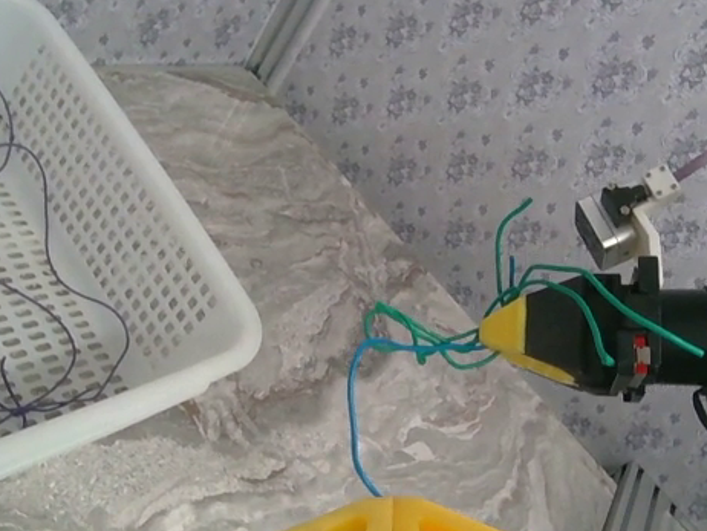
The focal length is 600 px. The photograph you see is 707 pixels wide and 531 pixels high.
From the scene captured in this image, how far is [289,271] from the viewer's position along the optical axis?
1.970 ft

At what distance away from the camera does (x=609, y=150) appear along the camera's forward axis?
2.189ft

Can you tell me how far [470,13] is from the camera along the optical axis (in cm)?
71.2

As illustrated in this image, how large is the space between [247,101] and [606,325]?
566mm

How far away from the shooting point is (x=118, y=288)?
0.436 metres

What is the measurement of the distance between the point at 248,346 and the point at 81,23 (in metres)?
0.432

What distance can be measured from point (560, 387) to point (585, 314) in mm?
475

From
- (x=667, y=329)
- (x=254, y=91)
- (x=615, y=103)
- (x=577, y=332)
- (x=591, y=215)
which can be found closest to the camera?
(x=667, y=329)

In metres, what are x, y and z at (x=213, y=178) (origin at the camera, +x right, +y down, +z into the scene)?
(-0.142, -0.088, 0.628)

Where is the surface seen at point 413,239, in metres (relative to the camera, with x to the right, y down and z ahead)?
(0.084, -0.035, 0.830)

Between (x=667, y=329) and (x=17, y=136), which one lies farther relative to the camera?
(x=17, y=136)

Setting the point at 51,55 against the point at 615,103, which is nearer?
the point at 51,55

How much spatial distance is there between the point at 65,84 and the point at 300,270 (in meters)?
0.261

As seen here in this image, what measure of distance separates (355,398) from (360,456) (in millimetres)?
59

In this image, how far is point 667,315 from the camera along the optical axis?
1.039 feet

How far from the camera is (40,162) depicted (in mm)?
468

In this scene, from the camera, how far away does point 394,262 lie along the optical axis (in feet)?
2.349

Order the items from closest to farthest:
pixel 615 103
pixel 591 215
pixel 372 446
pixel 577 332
pixel 577 332
pixel 591 215
pixel 372 446
pixel 615 103

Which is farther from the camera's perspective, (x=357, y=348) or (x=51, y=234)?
(x=357, y=348)

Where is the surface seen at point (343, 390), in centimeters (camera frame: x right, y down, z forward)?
(-0.9, 11.3, 53.6)

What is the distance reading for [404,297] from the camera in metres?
0.683

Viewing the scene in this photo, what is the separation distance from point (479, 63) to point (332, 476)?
507 millimetres

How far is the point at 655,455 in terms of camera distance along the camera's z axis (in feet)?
2.361
